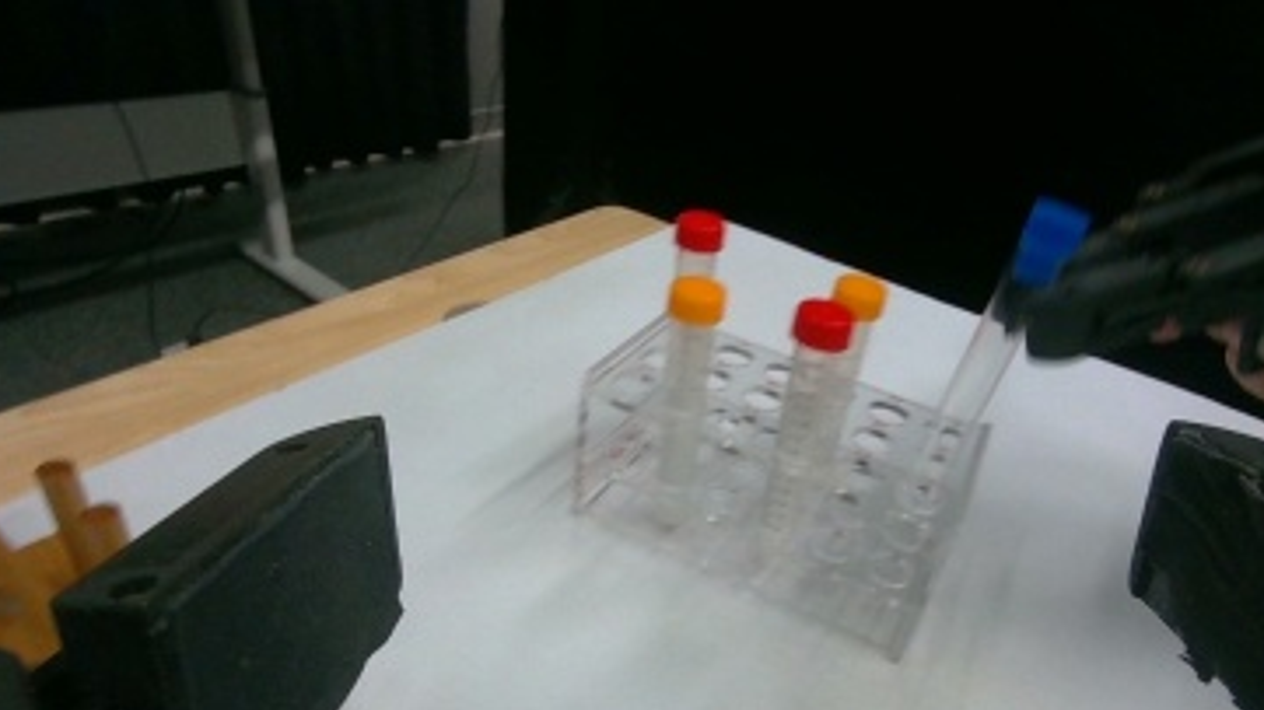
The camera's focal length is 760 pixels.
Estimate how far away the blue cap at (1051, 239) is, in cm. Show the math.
Actual size ≈ 2.4 cm
Edge pixels: (1031, 284), (1067, 204)
Size in the image = √((1067 − 1031)² + (284 − 204)²) = 88 px
Distance = focal length × actual size / size in the image = 760 × 2.4 / 88 = 20.7 cm
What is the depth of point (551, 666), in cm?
27.9
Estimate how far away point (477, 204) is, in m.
2.25
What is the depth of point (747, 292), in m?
0.56
